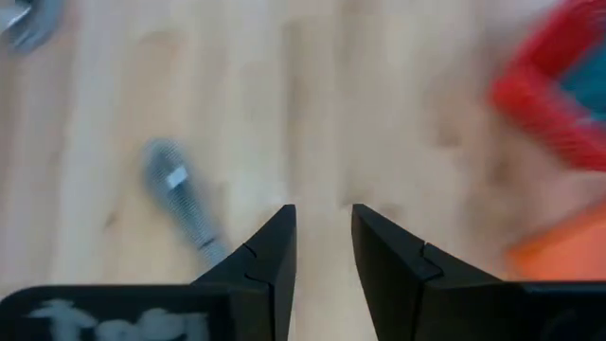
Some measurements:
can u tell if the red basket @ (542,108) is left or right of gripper The side of the gripper that the red basket @ (542,108) is on is the right.
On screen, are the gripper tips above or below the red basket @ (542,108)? The gripper tips appear below the red basket @ (542,108) in the shot.
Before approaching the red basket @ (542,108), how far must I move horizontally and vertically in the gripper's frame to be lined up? In the gripper's frame, pointing the fingers straight at the red basket @ (542,108) calls for a shift of 0.143 m right and 0.023 m up.
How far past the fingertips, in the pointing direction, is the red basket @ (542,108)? For the fingertips to be even with the red basket @ (542,108), the arm must advance 0.101 m.
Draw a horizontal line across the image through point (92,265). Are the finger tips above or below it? In the image, the finger tips are above point (92,265).
